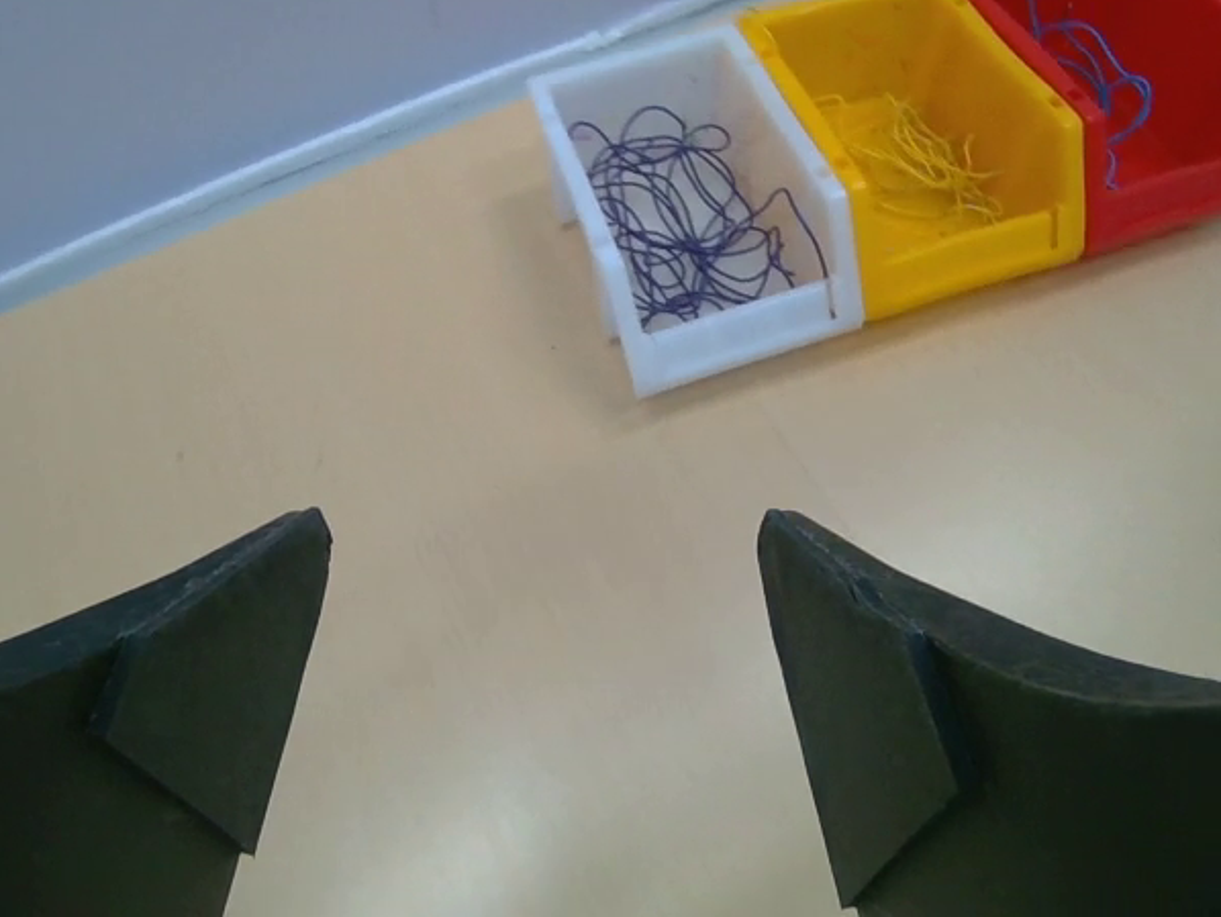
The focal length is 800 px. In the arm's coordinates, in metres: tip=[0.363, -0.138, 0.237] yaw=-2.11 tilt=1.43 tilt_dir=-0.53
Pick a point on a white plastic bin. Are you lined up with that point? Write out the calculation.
White plastic bin: at (705, 74)
Going straight down, the gripper lands at: (617, 744)
Gap right in the picture ≈ 0.068 m
Gap up in the picture ≈ 0.358 m
Picture right, in the arm's axes = (cos(yaw), sin(yaw)) = (cos(-2.11), sin(-2.11)) = (-0.513, -0.858)
Picture up, in the arm's axes = (-sin(yaw), cos(yaw)) = (0.858, -0.513)
Move = gap right · picture right + gap up · picture up = 0.068 · (-0.513, -0.858) + 0.358 · (0.858, -0.513) = (0.272, -0.242) m
Goal = tip + move = (0.363, -0.138) + (0.272, -0.242) = (0.635, -0.380) m
Distance to move = √(0.272² + (-0.242)²) = 0.364 m
Lined up (within 0.02 m)? 0.364 ≥ 0.02, so no
